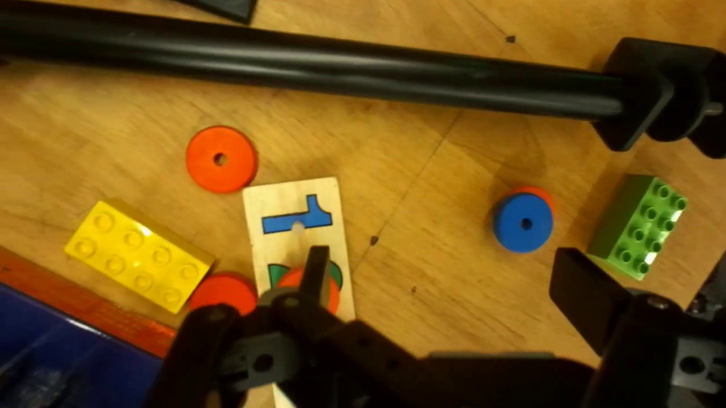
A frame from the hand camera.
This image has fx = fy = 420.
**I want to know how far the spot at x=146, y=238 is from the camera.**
About 21.1 centimeters.

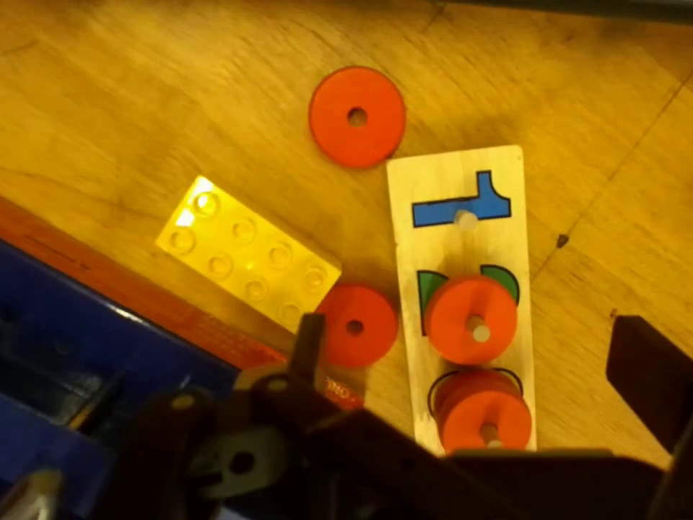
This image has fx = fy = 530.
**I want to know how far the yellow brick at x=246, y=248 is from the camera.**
About 19.6 centimeters.

